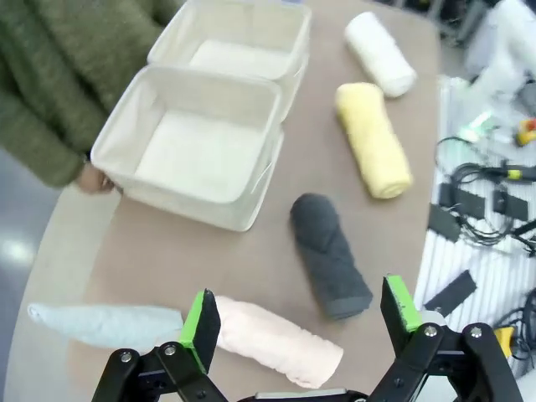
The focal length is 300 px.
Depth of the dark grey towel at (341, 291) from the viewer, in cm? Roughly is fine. 43
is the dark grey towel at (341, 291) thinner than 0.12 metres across yes
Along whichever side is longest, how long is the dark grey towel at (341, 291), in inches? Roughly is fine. 8
